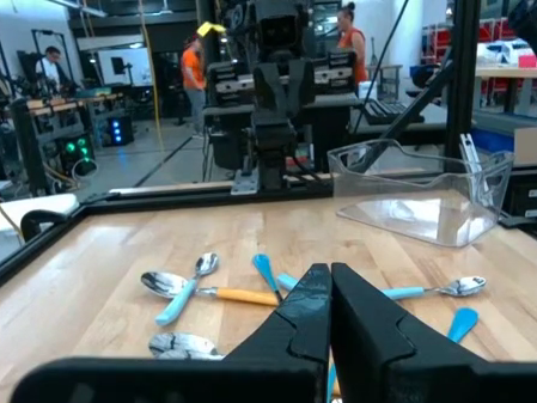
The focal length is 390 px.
Question: Were the blue handle at column 464, row 318 exchanged with an item placed at the very middle of the picture, in which direction, left or right, would the item be carried? Format: JSON
Answer: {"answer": "right"}

Question: A vertical line starts at the photo's centre and slides sideways. To reach a side edge without ever crossing the light-blue handle at column 164, row 318, which way should it slide, left or right? Format: JSON
Answer: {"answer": "right"}

Question: Dragging the blue handle at column 464, row 318 to the left in the image: away from the centre or toward the centre? Format: JSON
Answer: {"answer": "toward the centre"}

